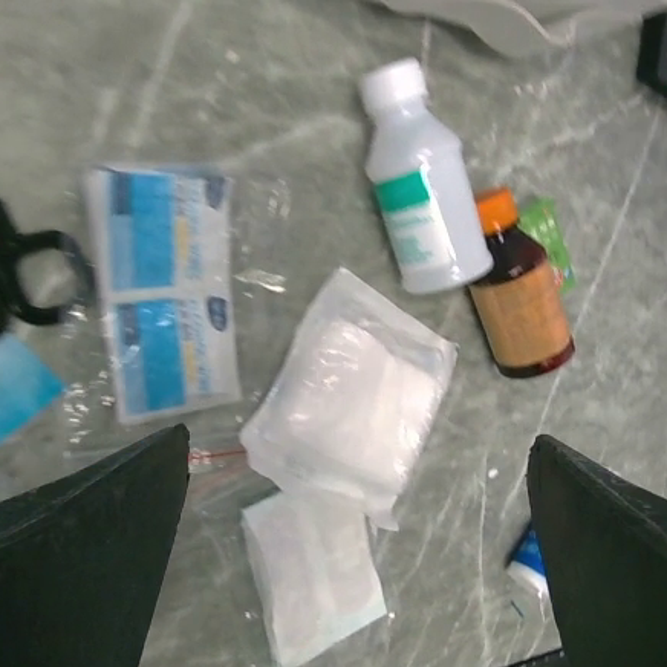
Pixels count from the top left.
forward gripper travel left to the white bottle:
6.1 inches
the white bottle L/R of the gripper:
right
